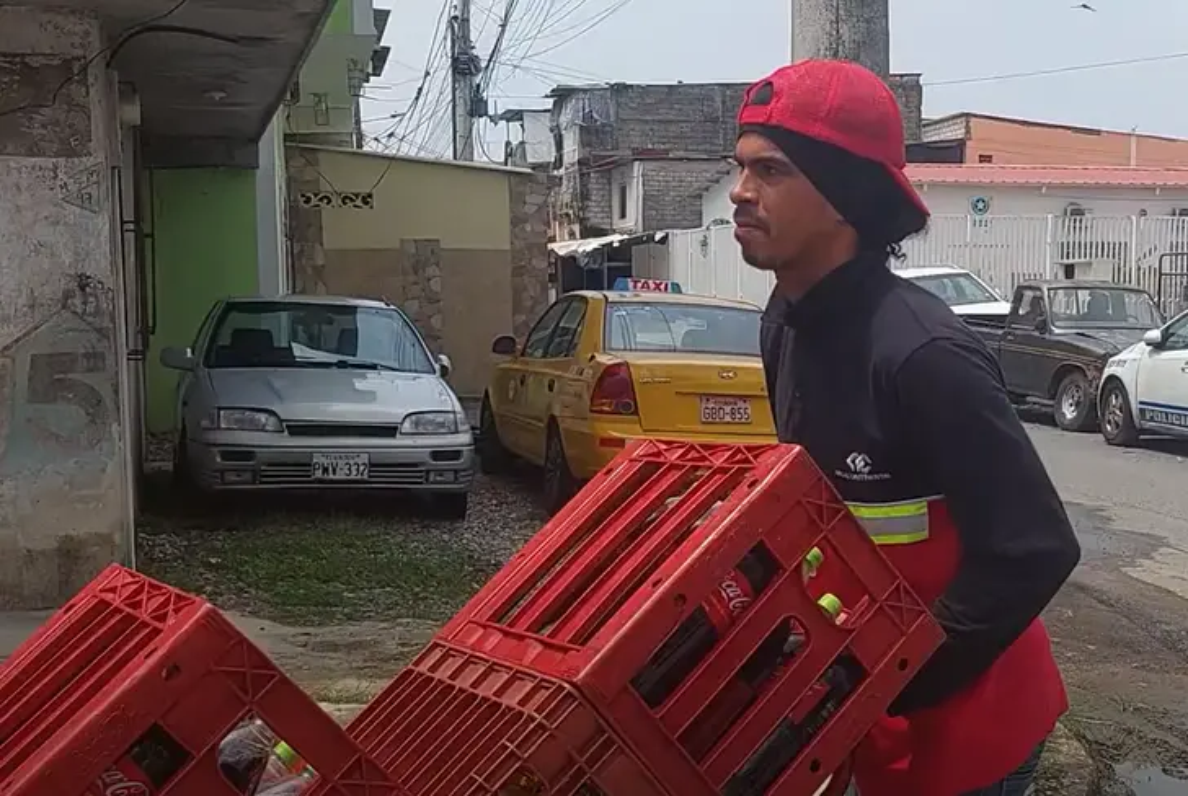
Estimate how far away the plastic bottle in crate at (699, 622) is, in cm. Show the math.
Edges: (777, 561), (643, 701)
Physical span ~ 25.6 cm
Apparent span = sqrt((777 - 643)**2 + (701 - 561)**2) = 194 px
Focal length ~ 1510 px
Distance from the camera = focal length * physical span / apparent span = 1510 * 25.6 / 194 = 199.3 cm
